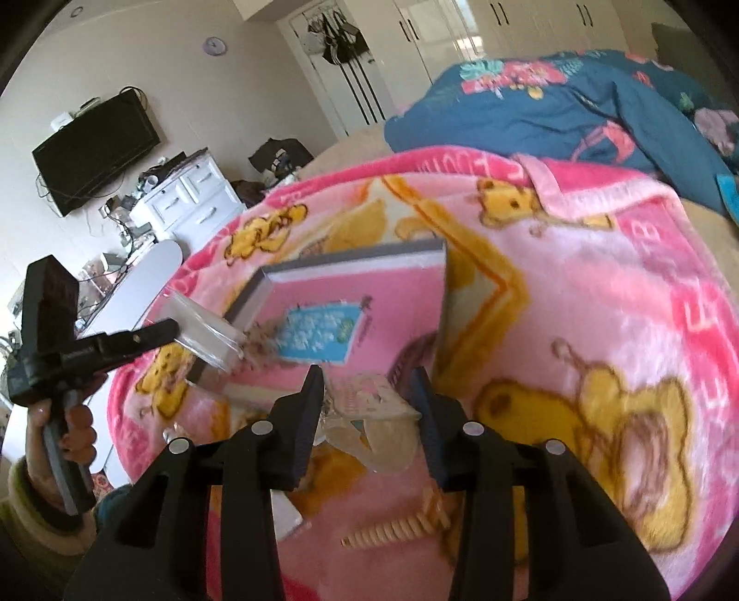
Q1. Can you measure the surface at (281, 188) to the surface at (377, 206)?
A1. 39.9 cm

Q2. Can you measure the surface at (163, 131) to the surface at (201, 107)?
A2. 41.6 cm

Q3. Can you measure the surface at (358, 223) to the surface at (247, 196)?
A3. 138.7 cm

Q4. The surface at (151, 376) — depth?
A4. 41.4 cm

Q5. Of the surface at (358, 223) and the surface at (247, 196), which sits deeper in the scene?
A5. The surface at (247, 196)

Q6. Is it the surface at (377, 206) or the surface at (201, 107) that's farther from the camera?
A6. The surface at (201, 107)

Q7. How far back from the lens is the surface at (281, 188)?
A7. 76.7 cm

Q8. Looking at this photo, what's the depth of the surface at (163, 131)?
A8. 124.4 cm

